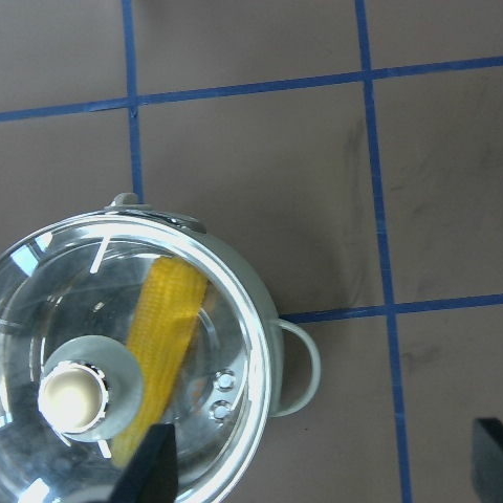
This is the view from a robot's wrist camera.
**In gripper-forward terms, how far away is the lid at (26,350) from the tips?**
241 mm

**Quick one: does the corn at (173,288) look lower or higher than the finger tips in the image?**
higher

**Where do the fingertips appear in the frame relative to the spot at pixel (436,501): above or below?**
above

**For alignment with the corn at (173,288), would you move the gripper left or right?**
left

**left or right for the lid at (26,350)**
left

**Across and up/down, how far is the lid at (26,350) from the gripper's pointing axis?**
228 mm to the left / 47 mm down

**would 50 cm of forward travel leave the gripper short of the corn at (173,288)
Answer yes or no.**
no

